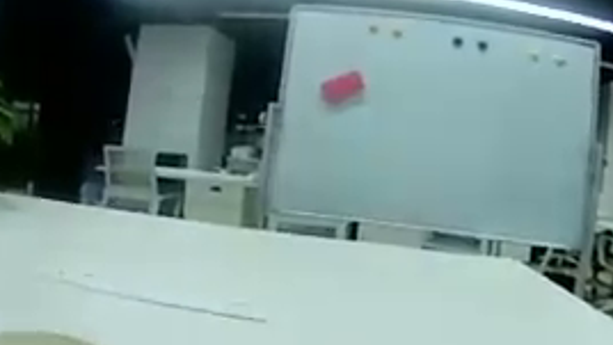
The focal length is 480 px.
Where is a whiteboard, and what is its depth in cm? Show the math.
Location: (470, 133)
Endpoints: (425, 229), (450, 20)
Size in the image = √((450 - 425)² + (229 - 20)²) = 210 px
Real size ≈ 58.6 cm
Distance from the camera = focal length × real size / size in the image = 480 × 58.6 / 210 = 133.9 cm
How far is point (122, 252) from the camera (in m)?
0.682
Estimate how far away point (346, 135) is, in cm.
129.8
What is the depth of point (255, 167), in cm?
580.3
